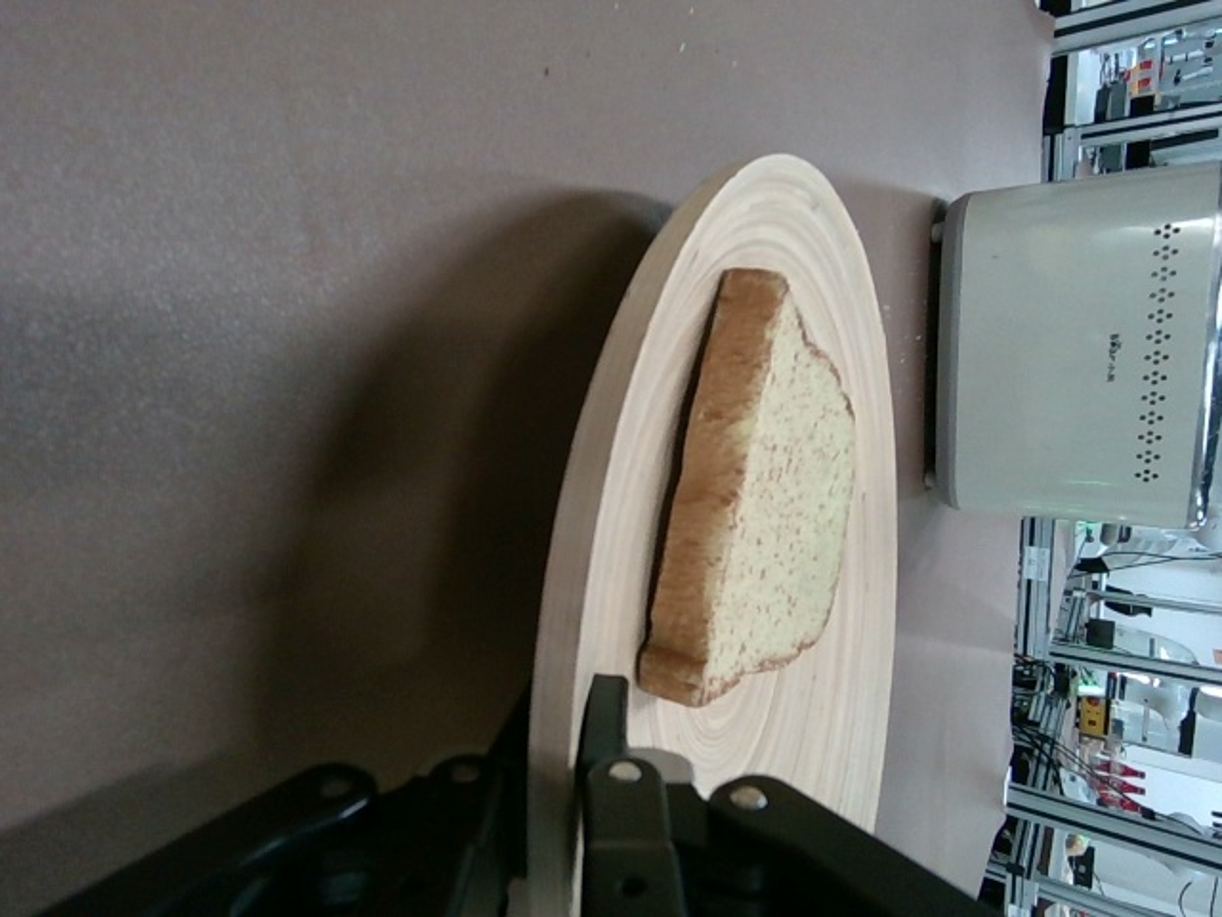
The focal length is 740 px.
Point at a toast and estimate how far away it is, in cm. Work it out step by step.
Position in the image: (764, 497)
Endpoints: (724, 693), (793, 296)
Size in the image = √((793 − 724)² + (693 − 296)²) = 403 px
Physical size ≈ 10.8 cm
Depth = focal length × physical size ÷ size in the image = 740 × 10.8 ÷ 403 = 19.8 cm
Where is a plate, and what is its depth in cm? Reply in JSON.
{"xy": [613, 438], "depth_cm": 13.6}
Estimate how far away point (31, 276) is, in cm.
10.6
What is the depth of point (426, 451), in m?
0.168
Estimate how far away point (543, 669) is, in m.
0.127
